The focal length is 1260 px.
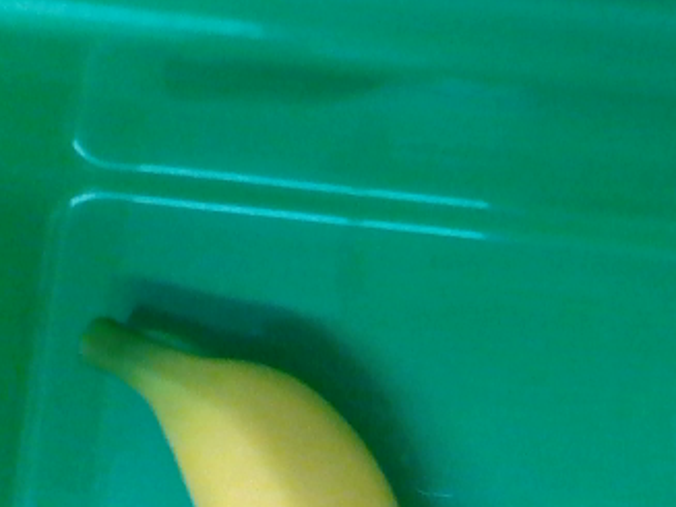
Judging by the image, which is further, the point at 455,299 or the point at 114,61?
the point at 455,299

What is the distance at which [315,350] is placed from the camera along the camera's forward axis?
0.272m

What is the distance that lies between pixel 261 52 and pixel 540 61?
0.104 ft

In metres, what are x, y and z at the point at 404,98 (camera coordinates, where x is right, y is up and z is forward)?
(0.009, 0.020, 0.164)

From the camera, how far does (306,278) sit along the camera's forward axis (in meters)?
0.271

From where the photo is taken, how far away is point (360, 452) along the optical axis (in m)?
0.257

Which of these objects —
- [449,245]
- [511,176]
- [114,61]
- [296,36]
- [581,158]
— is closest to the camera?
[296,36]

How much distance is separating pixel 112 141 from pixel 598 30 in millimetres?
136

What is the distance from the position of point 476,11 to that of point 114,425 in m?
0.165

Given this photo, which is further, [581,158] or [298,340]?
[298,340]

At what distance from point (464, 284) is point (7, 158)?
0.313 ft

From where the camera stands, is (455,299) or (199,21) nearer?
(199,21)

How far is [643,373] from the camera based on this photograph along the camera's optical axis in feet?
0.867

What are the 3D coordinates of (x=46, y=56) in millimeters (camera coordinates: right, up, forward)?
(-37, 25, 166)

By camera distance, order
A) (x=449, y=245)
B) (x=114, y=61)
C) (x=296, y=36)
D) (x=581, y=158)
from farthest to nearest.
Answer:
(x=449, y=245)
(x=581, y=158)
(x=114, y=61)
(x=296, y=36)

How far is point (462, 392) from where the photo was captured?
0.269 m

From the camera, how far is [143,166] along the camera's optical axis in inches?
10.52

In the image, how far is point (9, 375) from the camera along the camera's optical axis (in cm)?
27.0

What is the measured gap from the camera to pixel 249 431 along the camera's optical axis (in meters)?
0.245

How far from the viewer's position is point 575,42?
0.446 feet

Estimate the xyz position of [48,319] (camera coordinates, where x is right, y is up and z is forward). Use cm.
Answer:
(-6.1, -1.4, 27.6)

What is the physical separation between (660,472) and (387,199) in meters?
0.082

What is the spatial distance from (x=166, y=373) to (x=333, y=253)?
0.143ft
